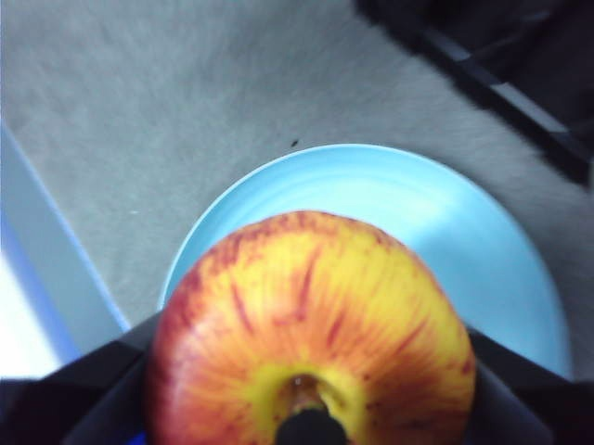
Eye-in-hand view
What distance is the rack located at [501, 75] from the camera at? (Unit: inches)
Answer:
About 9.0 in.
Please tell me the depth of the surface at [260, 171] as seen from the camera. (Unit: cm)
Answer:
About 23.4 cm.
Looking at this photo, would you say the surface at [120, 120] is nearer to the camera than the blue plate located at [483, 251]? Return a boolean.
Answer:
False
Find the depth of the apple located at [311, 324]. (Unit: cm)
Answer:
About 7.5 cm.
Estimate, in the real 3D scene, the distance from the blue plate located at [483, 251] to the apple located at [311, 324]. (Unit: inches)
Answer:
About 6.6 in.
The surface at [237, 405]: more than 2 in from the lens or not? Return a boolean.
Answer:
True
